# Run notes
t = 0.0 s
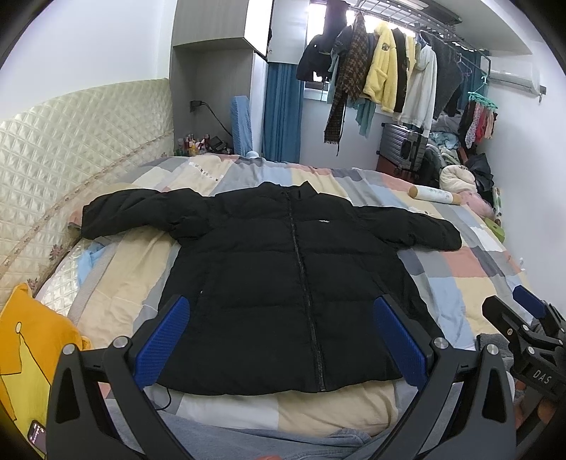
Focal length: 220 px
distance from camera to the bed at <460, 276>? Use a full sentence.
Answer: The bed at <460, 276> lies at roughly 0.525 m from the camera.
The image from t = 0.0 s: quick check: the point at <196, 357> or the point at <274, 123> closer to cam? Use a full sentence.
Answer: Looking at the point at <196, 357> and the point at <274, 123>, the camera sits closer to the point at <196, 357>.
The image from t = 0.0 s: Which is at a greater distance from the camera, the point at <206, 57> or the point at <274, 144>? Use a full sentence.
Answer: Of the pair the point at <206, 57> and the point at <274, 144>, the one farther out is the point at <274, 144>.
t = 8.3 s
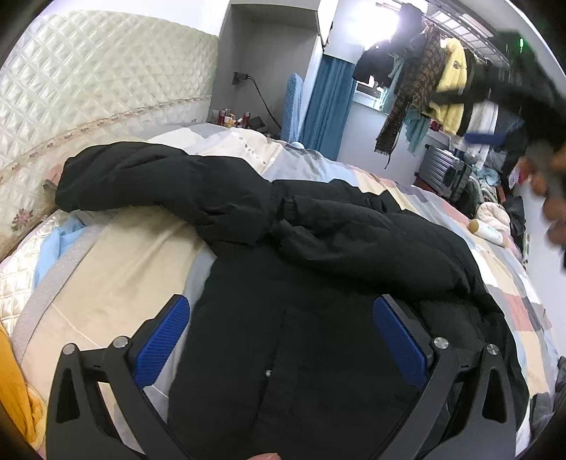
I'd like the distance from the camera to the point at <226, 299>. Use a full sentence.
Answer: The depth at the point at <226, 299> is 0.230 m.
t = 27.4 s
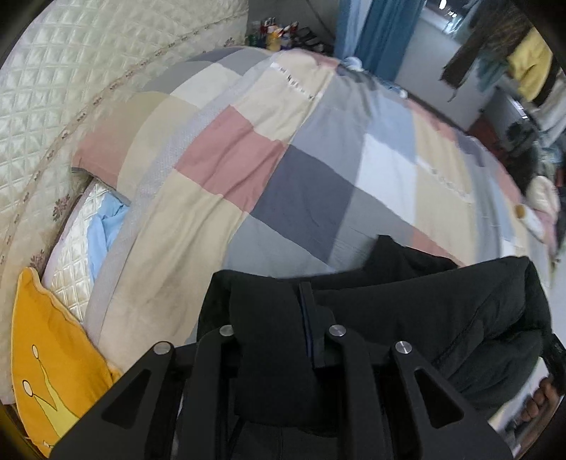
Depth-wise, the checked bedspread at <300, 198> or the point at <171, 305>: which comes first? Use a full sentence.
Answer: For the checked bedspread at <300, 198> versus the point at <171, 305>, closer to the camera is the point at <171, 305>.
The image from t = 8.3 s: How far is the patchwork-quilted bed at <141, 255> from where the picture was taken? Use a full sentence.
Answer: The patchwork-quilted bed at <141, 255> is at a depth of 0.264 m.
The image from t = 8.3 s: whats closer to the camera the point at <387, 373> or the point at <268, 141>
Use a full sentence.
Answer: Between the point at <387, 373> and the point at <268, 141>, the lens is nearest to the point at <387, 373>.
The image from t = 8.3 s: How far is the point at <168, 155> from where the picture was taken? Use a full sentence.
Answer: The point at <168, 155> sits 0.294 m from the camera.
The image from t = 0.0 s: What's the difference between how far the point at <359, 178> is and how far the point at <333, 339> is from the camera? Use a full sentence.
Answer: The point at <359, 178> is farther from the camera than the point at <333, 339> by 0.700 m.
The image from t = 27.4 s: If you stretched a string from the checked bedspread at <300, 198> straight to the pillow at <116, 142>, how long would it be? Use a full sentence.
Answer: The 3D distance between the checked bedspread at <300, 198> and the pillow at <116, 142> comes to 0.396 m.
